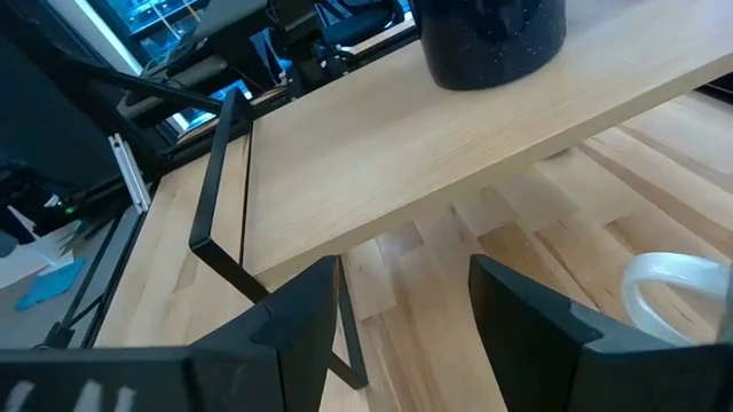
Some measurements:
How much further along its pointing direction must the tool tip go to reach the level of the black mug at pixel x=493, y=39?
Estimated 5.3in.

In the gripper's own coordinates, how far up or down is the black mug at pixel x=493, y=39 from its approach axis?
Move 2.8in up.

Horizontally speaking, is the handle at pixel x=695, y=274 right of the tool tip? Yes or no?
Yes.

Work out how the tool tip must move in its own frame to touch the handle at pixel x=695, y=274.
The gripper should go 4.9in right, 1.0in down and 1.5in forward.

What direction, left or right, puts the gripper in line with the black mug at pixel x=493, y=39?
I'm going with right.

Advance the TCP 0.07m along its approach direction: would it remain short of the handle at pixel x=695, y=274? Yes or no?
No.

